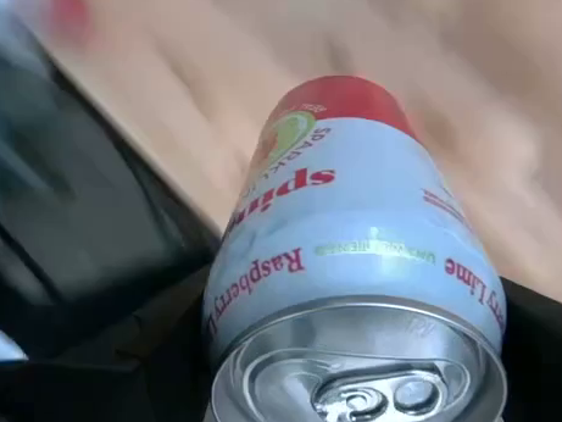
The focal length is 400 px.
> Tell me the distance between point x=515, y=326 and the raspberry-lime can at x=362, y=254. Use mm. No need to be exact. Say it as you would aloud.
Thirty-eight millimetres.
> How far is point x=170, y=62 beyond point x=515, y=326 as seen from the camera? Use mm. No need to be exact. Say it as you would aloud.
Three hundred ninety-six millimetres.
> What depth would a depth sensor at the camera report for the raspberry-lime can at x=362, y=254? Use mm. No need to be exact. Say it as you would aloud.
Sixty-eight millimetres.
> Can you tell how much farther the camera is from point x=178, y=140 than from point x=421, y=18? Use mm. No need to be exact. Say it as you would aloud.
One hundred forty-two millimetres.
